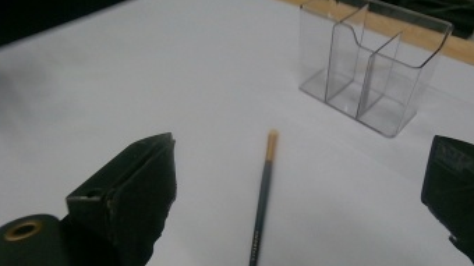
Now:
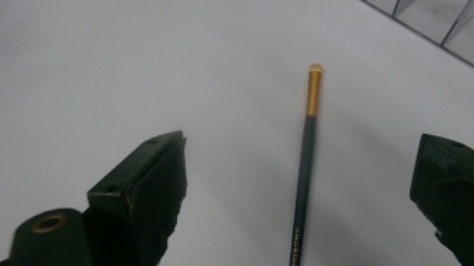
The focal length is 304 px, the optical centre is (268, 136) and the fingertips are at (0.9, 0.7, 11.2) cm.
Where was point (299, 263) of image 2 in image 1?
[257, 255]
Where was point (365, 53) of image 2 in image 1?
[308, 124]
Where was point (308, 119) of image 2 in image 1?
[267, 163]
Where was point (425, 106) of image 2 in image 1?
[347, 155]
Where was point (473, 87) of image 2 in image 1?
[377, 143]
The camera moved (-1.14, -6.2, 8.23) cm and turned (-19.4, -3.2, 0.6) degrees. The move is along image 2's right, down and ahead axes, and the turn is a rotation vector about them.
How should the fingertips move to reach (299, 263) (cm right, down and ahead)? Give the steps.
Match in image 1: (257, 255)
Lens distortion: small
With the camera's turn undone = (257, 255) rotated by (19.4, 3.2, -0.6) degrees = (275, 146)
Parallax in y = 146 − 263 = -117 px
Pixels from centre = 146 − 136 = 10 px
Depth = (focal length × move down − pixels from centre × move ahead) ÷ parallax = (304 × (-6.2) − 10 × 8.23) ÷ (-117) = (-1884.8 − 82.3) ÷ (-117) = -1967.1 ÷ (-117) = 16.8 cm
Right of the camera = (x − centre x) × depth ÷ focal length = (299 − 268) × 16.8 ÷ 304 = 1.7 cm
Down from the camera = (y − centre y) × depth ÷ focal length = (263 − 136) × 16.8 ÷ 304 = 7.0 cm
Offset = (right, down, depth) − fingertips = (1.7, 7.0, 16.8) − (0.9, 0.7, 11.2) = (0.8, 6.3, 5.6) cm
Would closing now pinch that exact spot? no
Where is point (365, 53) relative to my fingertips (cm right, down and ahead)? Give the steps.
Match in image 1: (308, 124)
Lens distortion: small
With the camera's turn undone = (308, 124) rotated by (19.4, 3.2, -0.6) degrees = (329, 14)
Parallax in y = 14 − 53 = -39 px
Pixels from centre = 14 − 136 = -122 px
Depth = (focal length × move down − pixels from centre × move ahead) ÷ parallax = (304 × (-6.2) − (-122) × 8.23) ÷ (-39) = (-1884.8 − (-1004.06)) ÷ (-39) = -880.74 ÷ (-39) = 22.6 cm
Right of the camera = (x − centre x) × depth ÷ focal length = (365 − 268) × 22.6 ÷ 304 = 7.2 cm
Down from the camera = (y − centre y) × depth ÷ focal length = (53 − 136) × 22.6 ÷ 304 = -6.2 cm
Offset = (right, down, depth) − fingertips = (7.2, -6.2, 22.6) − (0.9, 0.7, 11.2) = (6.3, -6.9, 11.4) cm
Would closing now pinch that exact spot? no
